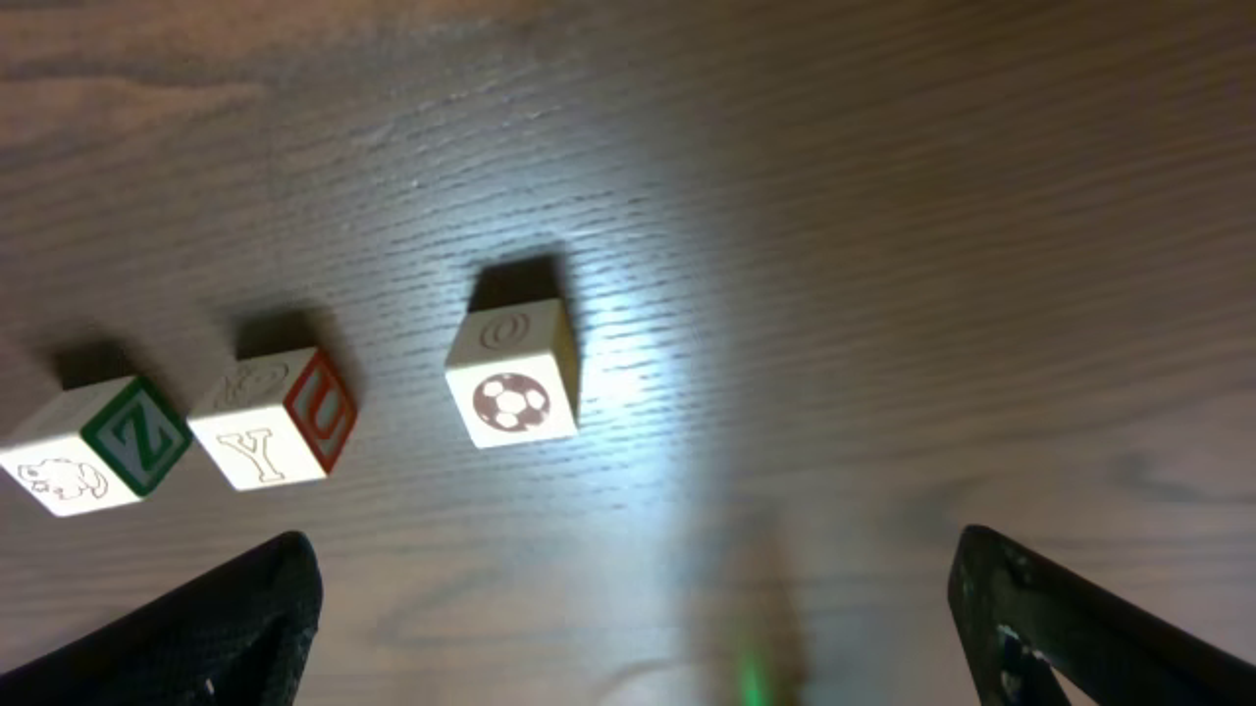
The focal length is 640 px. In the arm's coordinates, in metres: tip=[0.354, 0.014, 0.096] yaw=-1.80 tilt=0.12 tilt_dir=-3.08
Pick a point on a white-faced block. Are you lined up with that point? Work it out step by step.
White-faced block: at (513, 365)
Spot straight below the gripper: (612, 280)
Gap right in the image ≈ -0.026 m
Gap up in the image ≈ -0.010 m
Image right, in the arm's axes = (cos(yaw), sin(yaw)) = (cos(-1.80), sin(-1.80)) = (-0.227, -0.974)
Image up, in the arm's axes = (-sin(yaw), cos(yaw)) = (0.974, -0.227)
Move = gap right * image right + gap up * image up = -0.026 * (-0.227, -0.974) + (-0.010) * (0.974, -0.227) = (-0.004, 0.028) m
Target = tip + move = (0.354, 0.014) + (-0.004, 0.028) = (0.350, 0.042) m
Distance to move = sqrt((-0.004)^2 + 0.028^2) = 0.028 m
Lined up (within 0.02 m)? 0.028 >= 0.02, so no
